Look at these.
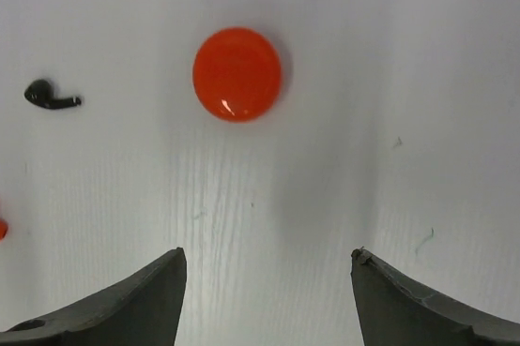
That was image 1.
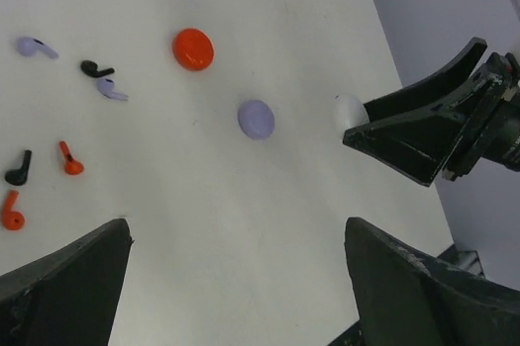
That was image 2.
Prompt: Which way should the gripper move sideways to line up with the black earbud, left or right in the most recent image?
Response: left

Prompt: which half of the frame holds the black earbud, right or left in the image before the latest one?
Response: left

